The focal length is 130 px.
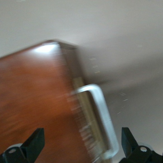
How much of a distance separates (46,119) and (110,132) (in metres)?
0.132

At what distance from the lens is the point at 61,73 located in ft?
0.640

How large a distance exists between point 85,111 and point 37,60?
112 mm

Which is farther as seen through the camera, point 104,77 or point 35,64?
point 104,77

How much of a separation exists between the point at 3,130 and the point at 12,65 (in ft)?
0.365

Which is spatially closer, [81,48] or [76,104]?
[76,104]

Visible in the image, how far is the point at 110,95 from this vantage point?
1.330ft

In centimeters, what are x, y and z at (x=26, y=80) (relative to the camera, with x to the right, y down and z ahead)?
(-8.0, -0.2, 19.9)

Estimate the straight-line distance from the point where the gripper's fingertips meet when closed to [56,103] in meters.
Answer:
0.063

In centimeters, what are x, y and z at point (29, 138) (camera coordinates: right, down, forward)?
(-5.1, 5.5, 13.1)

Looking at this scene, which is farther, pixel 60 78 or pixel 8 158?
pixel 60 78

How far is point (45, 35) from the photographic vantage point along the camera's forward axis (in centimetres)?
38.9

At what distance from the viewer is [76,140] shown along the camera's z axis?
21.2 cm

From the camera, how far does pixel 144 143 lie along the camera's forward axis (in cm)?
42.9

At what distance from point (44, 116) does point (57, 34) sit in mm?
258

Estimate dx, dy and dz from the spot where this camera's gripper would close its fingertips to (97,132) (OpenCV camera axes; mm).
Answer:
(30, 35, 91)

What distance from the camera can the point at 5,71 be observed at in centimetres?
20.0

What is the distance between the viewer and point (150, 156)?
0.093 meters

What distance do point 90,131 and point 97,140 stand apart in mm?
31

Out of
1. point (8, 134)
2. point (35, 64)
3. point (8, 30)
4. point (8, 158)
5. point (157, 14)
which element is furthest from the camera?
point (8, 30)

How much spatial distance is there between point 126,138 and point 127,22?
1.078ft

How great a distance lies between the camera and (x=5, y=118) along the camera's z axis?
0.217 meters

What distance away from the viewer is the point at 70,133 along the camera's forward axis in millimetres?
210

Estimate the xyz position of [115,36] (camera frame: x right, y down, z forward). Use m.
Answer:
(0.096, -0.126, 0.366)

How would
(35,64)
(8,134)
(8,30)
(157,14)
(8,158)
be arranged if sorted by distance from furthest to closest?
(8,30) > (157,14) > (8,134) > (35,64) > (8,158)

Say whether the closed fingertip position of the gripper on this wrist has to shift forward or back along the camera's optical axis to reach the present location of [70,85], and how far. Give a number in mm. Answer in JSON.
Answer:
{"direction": "forward", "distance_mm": 39}

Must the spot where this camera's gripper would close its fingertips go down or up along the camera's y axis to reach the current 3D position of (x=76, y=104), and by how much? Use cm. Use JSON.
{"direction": "up", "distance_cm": 2.8}
